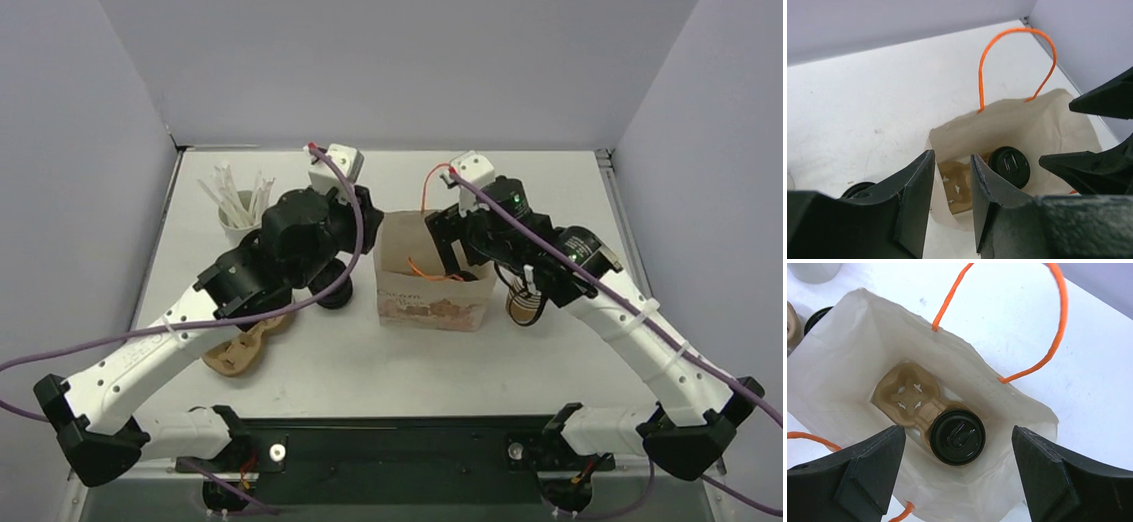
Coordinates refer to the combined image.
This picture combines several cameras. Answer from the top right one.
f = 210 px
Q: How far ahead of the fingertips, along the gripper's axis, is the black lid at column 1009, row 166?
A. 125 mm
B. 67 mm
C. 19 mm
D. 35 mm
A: A
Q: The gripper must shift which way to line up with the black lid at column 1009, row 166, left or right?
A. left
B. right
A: B
